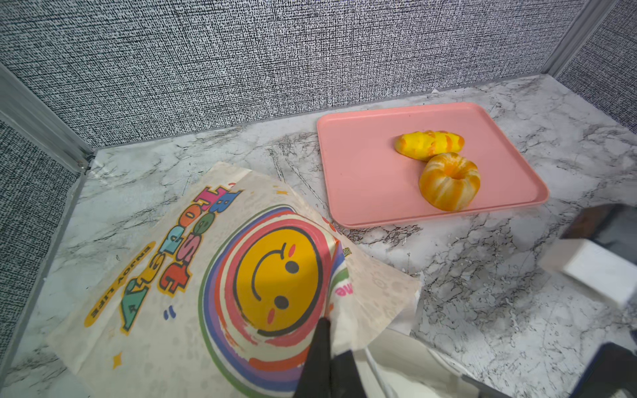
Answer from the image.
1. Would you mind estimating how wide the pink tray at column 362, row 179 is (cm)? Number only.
39.6
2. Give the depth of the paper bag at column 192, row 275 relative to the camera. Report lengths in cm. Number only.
15.7
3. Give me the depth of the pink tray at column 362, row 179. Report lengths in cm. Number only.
40.3
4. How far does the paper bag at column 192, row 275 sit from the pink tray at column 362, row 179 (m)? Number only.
0.306
